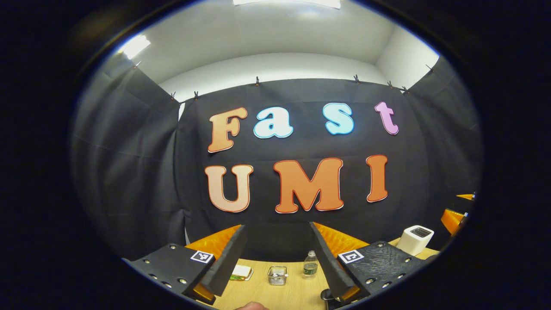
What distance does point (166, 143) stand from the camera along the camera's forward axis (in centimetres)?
71.3

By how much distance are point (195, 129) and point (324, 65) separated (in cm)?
88.0

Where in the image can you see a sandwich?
(241, 271)

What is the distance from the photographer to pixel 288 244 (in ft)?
2.146

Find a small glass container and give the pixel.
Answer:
[276, 275]

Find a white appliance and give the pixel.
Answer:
(415, 240)

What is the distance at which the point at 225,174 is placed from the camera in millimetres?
683

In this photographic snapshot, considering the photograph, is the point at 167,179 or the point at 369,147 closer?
the point at 369,147

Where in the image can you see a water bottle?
[310,263]

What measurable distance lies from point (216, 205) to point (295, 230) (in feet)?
1.555

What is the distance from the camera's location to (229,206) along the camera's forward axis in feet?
2.293

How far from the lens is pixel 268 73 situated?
670mm

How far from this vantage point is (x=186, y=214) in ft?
2.556

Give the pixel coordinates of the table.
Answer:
(280, 296)

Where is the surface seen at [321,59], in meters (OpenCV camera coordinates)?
(0.268, -0.639, 0.558)

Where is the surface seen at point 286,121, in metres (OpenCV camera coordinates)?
(0.051, -0.188, 0.599)

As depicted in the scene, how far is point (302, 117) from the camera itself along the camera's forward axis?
582 mm

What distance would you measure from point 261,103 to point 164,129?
2.220 feet

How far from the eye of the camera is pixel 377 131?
46.7 centimetres

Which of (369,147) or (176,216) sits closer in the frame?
(369,147)

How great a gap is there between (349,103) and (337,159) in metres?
0.295
